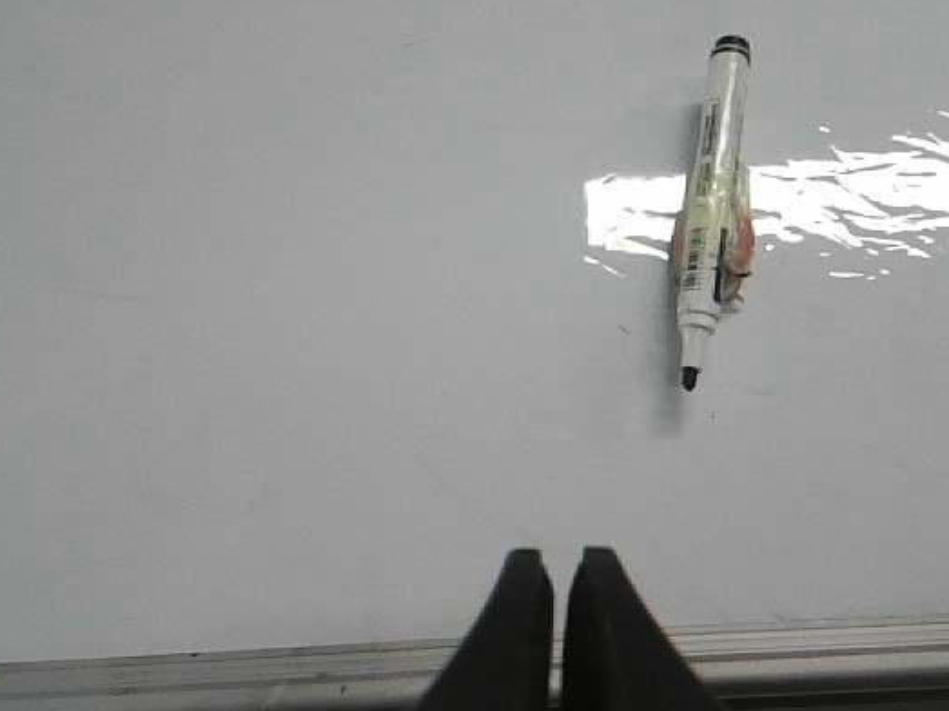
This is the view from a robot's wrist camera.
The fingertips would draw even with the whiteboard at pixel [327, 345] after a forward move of twenty centimetres.
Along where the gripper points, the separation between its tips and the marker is twenty-one centimetres.
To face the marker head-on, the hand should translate five centimetres right and two centimetres up.
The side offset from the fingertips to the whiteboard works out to eight centimetres left.
